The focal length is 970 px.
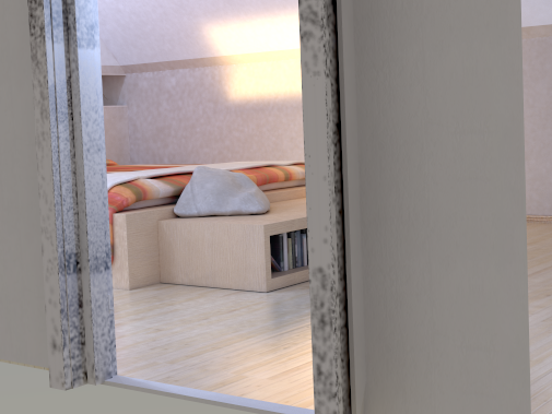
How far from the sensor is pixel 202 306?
4.08 meters

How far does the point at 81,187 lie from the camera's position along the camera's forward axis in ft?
9.41

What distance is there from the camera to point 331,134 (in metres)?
2.25

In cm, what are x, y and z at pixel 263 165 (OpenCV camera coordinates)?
(-7, -25, 573)

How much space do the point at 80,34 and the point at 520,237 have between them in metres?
1.42

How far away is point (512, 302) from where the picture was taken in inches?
86.5

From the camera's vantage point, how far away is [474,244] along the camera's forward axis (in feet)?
7.34

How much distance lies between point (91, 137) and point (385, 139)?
974mm

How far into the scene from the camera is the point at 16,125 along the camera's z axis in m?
3.15

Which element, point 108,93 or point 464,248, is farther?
point 108,93

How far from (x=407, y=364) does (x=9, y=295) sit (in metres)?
1.51

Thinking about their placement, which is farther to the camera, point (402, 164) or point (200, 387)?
point (200, 387)

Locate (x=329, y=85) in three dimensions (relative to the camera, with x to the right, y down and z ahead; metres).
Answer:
(0.12, -0.28, 2.24)

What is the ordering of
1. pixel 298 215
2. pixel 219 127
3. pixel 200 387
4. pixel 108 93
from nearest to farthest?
1. pixel 200 387
2. pixel 298 215
3. pixel 219 127
4. pixel 108 93

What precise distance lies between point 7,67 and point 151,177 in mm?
1960

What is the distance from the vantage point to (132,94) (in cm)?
868

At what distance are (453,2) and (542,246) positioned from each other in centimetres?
349

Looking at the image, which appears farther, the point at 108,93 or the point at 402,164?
the point at 108,93

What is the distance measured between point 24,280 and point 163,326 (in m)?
0.68

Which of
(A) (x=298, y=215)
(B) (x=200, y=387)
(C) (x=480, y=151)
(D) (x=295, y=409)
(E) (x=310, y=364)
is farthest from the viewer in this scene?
(A) (x=298, y=215)

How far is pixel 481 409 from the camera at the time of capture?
2.27 m

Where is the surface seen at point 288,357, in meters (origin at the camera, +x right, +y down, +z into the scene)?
(0.04, 0.49, 3.14)

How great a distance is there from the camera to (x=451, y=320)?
2292mm
